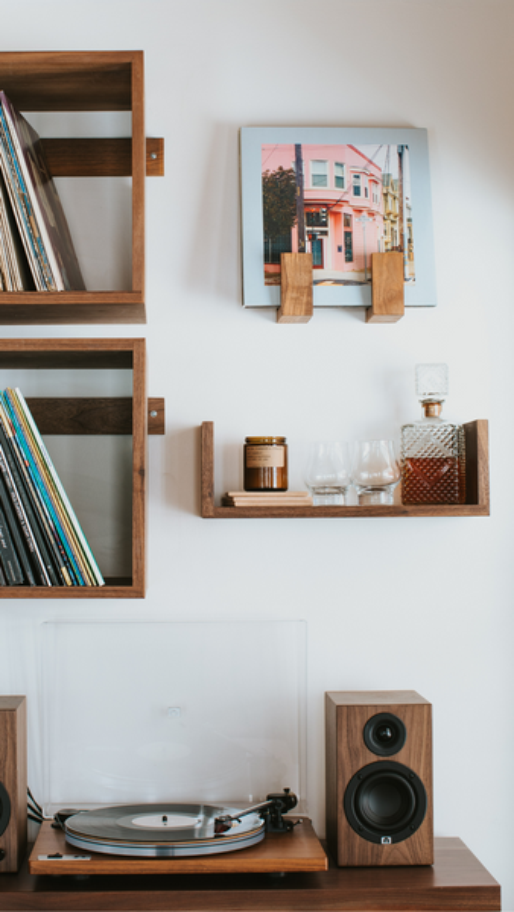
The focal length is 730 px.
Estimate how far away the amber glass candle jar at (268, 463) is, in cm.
145.3
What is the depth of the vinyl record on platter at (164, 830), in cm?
130.8
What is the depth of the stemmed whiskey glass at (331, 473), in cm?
147.9
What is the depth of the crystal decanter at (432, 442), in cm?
149.8
